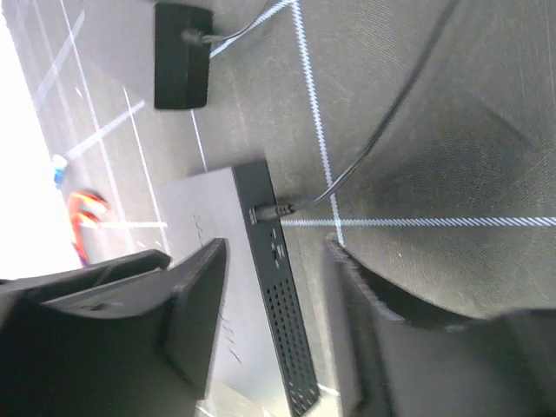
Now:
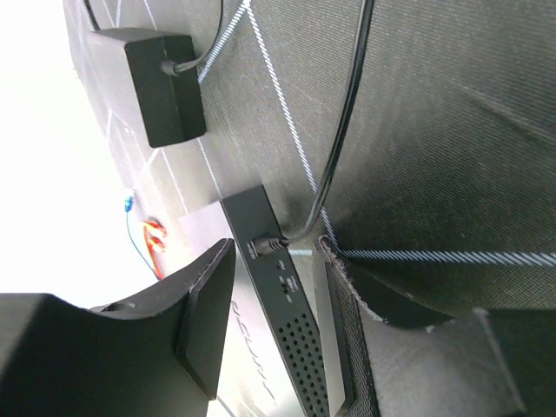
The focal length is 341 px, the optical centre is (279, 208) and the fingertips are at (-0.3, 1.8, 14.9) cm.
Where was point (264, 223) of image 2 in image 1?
[263, 194]
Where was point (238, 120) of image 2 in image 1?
[252, 98]
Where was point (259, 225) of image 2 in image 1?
[259, 195]
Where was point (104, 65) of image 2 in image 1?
[106, 18]
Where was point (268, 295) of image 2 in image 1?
[262, 259]
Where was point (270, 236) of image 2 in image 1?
[272, 205]
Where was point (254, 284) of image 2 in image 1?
[253, 247]
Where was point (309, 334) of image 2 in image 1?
[289, 298]
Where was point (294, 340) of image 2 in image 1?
[277, 302]
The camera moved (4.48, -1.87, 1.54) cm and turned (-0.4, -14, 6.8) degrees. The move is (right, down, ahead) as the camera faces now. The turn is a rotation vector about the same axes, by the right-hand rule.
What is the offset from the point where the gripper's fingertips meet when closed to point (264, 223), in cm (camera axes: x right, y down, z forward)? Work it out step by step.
Same point in image 1: (263, 194)
Lens distortion: small
With the camera's turn undone = (263, 194) rotated by (0.4, 14, -6.8) degrees = (345, 188)
Disparity in x = 345 - 264 = 81 px
Pixels from centre = 345 - 279 = 66 px
Depth = (focal length * move right - pixels from centre * move ahead) / disparity = (341 * 4.48 - 66 * 1.54) / 81 = (1527.68 - 101.64) / 81 = 1426.04 / 81 = 17.6 cm
Right of the camera = (x - centre x) * depth / focal length = (264 - 279) * 17.6 / 341 = -0.8 cm
Down from the camera = (y - centre y) * depth / focal length = (223 - 208) * 17.6 / 341 = 0.8 cm
From the fingertips = (right, down, depth) - fingertips = (-0.8, 0.8, 17.6) - (-0.3, 1.8, 14.9) = (-0.5, -1.0, 2.7) cm
If I closed now, would that point be between the fingertips? no
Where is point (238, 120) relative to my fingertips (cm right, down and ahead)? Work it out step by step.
Same point in image 1: (252, 98)
Lens distortion: small
With the camera's turn undone = (252, 98) rotated by (0.4, 14, -6.8) degrees = (323, 94)
Disparity in x = 323 - 238 = 85 px
Pixels from centre = 323 - 279 = 44 px
Depth = (focal length * move right - pixels from centre * move ahead) / disparity = (341 * 4.48 - 44 * 1.54) / 85 = (1527.68 - 67.76) / 85 = 1459.92 / 85 = 17.2 cm
Right of the camera = (x - centre x) * depth / focal length = (238 - 279) * 17.2 / 341 = -2.1 cm
Down from the camera = (y - centre y) * depth / focal length = (120 - 208) * 17.2 / 341 = -4.4 cm
From the fingertips = (right, down, depth) - fingertips = (-2.1, -4.4, 17.2) - (-0.3, 1.8, 14.9) = (-1.8, -6.2, 2.3) cm
If I closed now, would that point be between the fingertips? no
